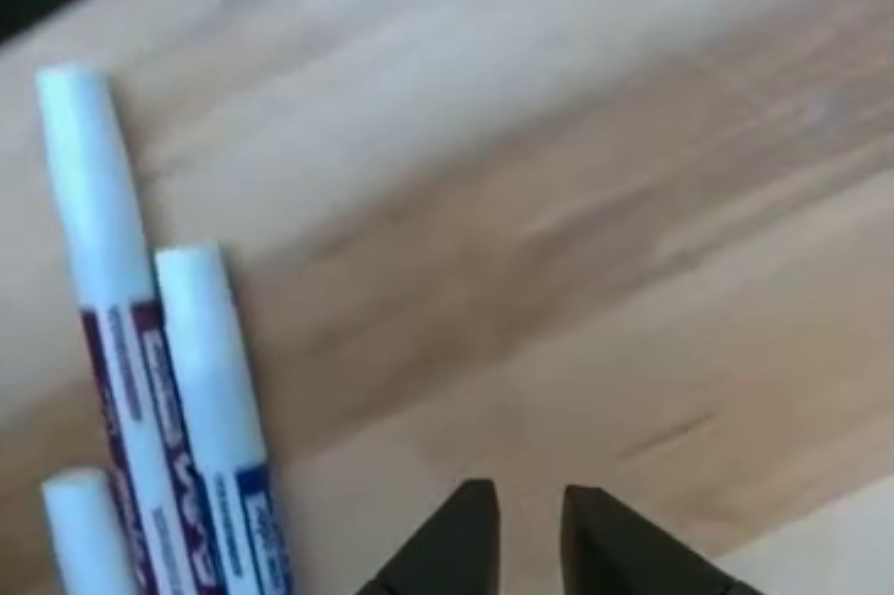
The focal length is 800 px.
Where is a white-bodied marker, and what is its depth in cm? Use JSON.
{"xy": [77, 493], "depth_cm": 11.4}
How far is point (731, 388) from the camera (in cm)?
11.9
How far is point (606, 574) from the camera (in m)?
0.084
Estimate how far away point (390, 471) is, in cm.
11.9
